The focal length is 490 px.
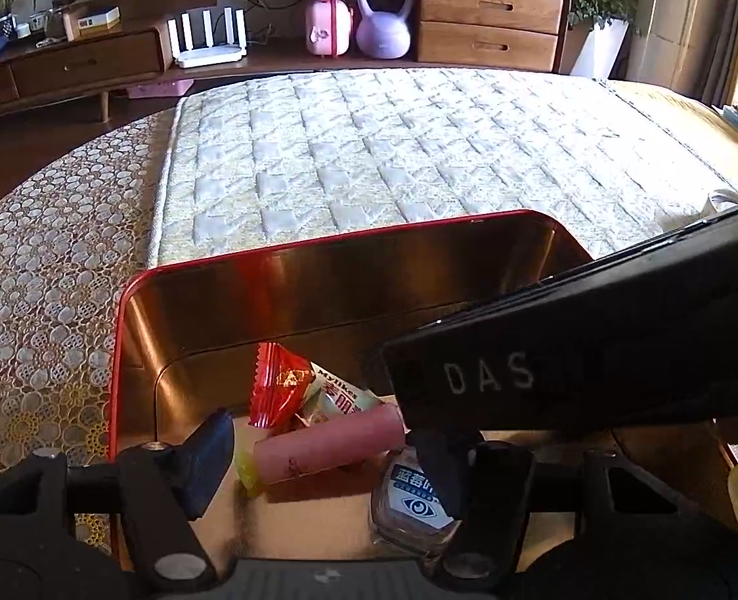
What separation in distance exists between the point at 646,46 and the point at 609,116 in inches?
59.17

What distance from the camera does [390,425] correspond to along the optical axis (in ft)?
0.570

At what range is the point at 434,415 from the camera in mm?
93

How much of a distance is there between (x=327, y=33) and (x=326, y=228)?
4.489 feet

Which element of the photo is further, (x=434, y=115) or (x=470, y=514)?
(x=434, y=115)

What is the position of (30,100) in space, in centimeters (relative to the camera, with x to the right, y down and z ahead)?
(-118.1, -72.2, 133.4)

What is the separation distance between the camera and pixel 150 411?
17.2 centimetres

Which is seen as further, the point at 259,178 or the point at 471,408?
the point at 259,178

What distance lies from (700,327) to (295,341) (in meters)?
0.183

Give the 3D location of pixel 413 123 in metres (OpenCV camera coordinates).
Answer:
(0.040, -0.151, 0.402)

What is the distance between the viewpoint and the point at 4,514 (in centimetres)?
6.1

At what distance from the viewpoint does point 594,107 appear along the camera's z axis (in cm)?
47.6

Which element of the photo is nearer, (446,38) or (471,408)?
(471,408)

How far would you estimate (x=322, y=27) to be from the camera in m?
1.384

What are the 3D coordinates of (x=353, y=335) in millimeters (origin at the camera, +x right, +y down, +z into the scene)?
(-7, 16, 222)

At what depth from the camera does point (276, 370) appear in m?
0.180

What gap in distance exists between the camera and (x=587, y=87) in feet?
1.727

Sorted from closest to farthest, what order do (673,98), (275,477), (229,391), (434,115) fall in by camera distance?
(275,477)
(229,391)
(434,115)
(673,98)

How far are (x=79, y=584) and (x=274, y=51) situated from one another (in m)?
1.754

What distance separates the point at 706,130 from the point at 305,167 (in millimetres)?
513

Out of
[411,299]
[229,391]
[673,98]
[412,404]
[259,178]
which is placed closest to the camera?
[412,404]

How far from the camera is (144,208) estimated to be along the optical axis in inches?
12.28

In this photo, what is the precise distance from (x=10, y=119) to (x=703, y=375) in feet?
7.429
